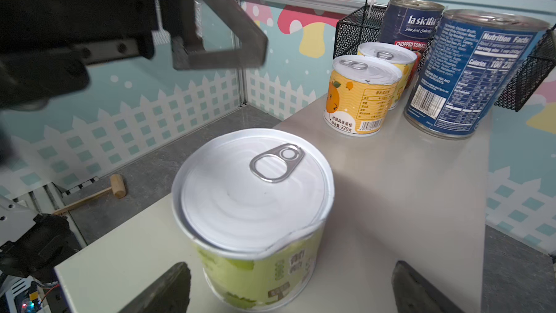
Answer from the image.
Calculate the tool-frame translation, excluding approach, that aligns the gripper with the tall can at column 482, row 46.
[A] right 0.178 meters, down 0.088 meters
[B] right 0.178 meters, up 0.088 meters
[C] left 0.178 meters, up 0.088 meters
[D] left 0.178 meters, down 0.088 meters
B
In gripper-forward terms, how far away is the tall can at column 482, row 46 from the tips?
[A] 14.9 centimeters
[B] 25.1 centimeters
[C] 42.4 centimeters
A
